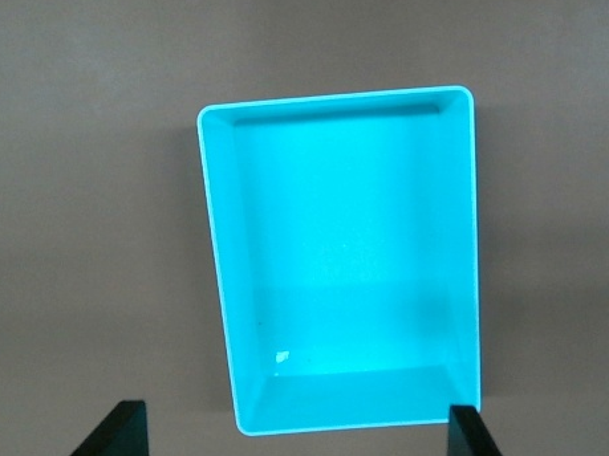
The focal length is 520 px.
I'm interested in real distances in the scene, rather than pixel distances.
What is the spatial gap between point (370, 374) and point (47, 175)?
42.0 centimetres

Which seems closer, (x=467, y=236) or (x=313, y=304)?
(x=467, y=236)

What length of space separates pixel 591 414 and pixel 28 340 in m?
0.665

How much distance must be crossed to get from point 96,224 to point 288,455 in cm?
35.2

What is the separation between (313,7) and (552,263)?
1.228 feet

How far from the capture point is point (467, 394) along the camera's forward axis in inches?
19.79

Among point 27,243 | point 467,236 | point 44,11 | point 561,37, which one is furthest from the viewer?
point 27,243

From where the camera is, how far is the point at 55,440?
0.640 metres

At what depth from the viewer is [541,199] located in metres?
0.538

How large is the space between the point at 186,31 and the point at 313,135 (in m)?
0.169

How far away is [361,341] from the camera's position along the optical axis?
0.577m

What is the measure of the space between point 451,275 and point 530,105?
196mm

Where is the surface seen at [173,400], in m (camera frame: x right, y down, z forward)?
(-0.155, 0.206, 0.618)

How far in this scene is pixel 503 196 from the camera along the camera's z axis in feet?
1.774

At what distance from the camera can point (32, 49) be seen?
0.551m

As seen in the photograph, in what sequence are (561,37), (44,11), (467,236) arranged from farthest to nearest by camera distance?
(44,11)
(561,37)
(467,236)

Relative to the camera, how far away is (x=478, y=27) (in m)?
0.511

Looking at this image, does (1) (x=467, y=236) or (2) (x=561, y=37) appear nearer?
(1) (x=467, y=236)

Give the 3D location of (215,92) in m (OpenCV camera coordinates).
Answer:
(-0.093, -0.143, 0.545)

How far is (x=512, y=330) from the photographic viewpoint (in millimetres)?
568

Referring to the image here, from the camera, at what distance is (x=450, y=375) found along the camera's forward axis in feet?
1.829

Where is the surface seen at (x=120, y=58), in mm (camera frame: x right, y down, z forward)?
(-192, -177, 545)

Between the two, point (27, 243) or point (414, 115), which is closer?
point (414, 115)
